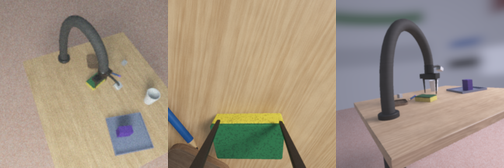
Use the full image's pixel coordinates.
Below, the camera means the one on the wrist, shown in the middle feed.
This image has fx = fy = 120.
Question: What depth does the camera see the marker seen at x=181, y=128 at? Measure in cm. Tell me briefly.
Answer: Roughly 20.7 cm from the viewpoint.

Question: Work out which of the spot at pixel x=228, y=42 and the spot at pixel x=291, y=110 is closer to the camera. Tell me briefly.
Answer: The closer one is the spot at pixel x=228, y=42.

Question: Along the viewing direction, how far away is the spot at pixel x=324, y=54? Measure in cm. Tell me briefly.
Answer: Depth: 15.9 cm.

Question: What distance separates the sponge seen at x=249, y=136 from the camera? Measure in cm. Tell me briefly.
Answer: I'd estimate 17.9 cm.

